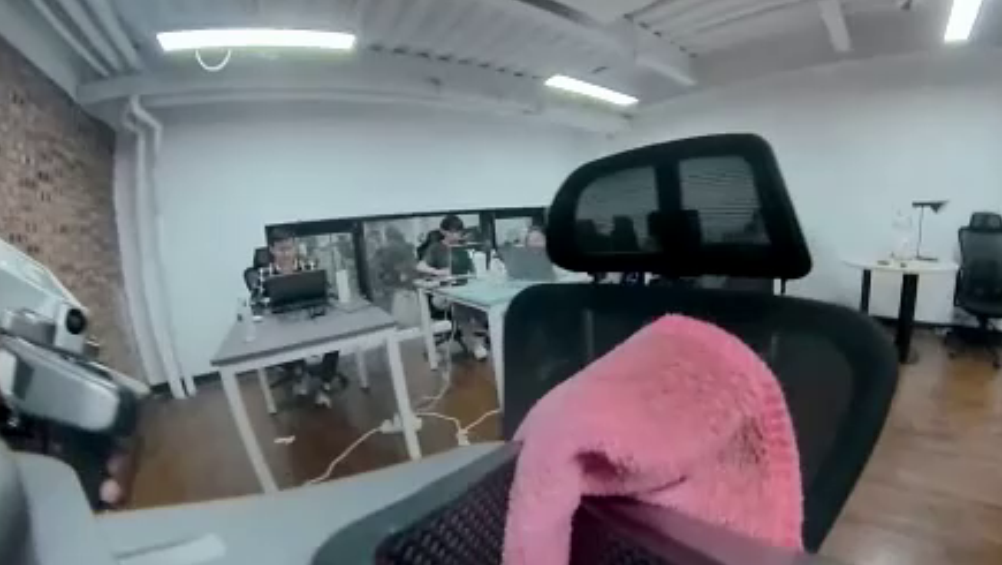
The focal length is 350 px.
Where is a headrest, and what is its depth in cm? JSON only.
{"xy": [703, 204], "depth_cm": 38.1}
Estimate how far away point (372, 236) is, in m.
3.470
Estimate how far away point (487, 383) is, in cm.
251.2
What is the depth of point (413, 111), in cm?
345.4
